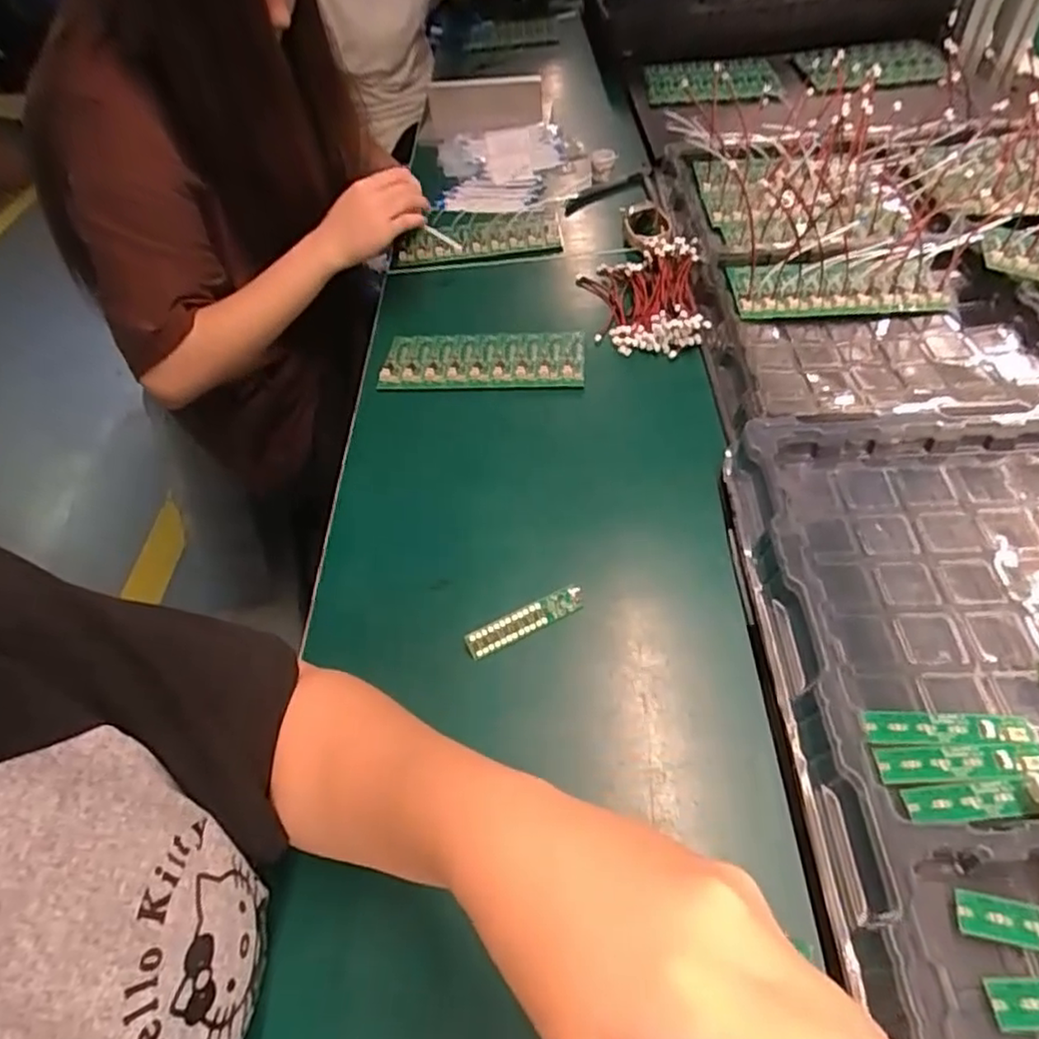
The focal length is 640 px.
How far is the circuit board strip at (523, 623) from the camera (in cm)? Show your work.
Edge pixels: (467, 650), (581, 593)
Actual size ≈ 8.7 cm
Size in the image = √((581 − 467)² + (650 − 593)²) = 127 px
Distance = focal length × actual size ÷ size in the image = 640 × 8.7 ÷ 127 = 43.8 cm
